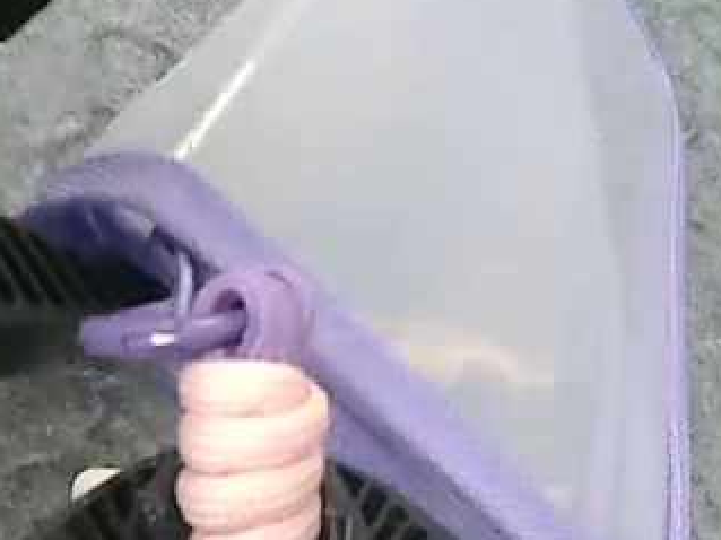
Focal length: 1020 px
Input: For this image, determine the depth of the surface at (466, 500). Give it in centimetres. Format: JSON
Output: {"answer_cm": 15.5}
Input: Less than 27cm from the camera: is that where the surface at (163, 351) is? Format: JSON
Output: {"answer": true}
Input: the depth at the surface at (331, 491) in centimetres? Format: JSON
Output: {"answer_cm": 12.1}
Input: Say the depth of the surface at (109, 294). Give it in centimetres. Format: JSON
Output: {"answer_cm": 13.1}
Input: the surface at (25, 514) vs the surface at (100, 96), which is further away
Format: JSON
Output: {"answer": "surface at (100, 96)"}
